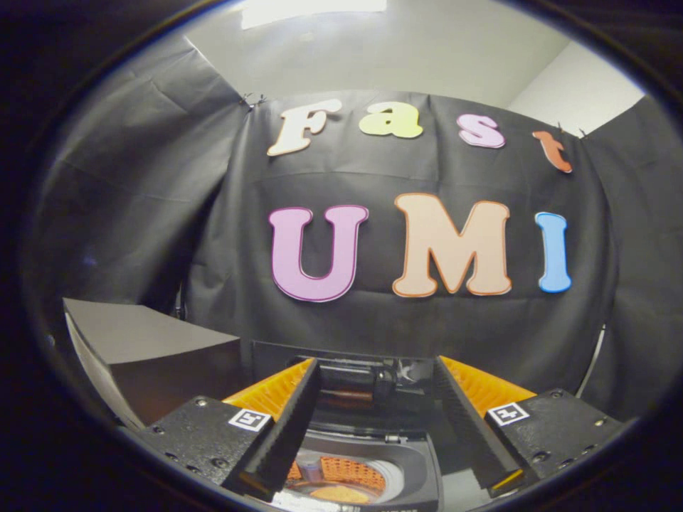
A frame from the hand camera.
[INFO] the black cloth wall near [417, 327] camera distance: 54.8 cm
[INFO] pixel [381, 205] camera distance: 61.3 cm
[INFO] pixel [408, 253] camera distance: 56.4 cm
[INFO] pixel [491, 338] camera distance: 50.3 cm
[INFO] pixel [442, 340] camera distance: 53.0 cm
